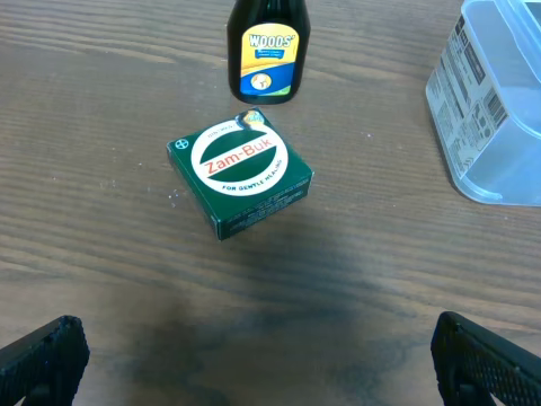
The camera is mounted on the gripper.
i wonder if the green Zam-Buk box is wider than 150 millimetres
No.
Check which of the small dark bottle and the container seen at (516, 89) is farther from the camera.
The small dark bottle is more distant.
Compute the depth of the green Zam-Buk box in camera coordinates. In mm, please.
209 millimetres.
